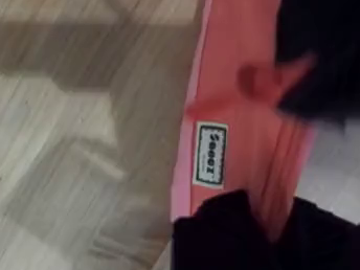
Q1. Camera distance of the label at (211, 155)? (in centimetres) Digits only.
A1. 19.7

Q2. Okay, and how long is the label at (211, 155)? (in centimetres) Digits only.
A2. 3.4

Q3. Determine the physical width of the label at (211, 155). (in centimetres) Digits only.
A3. 1.7

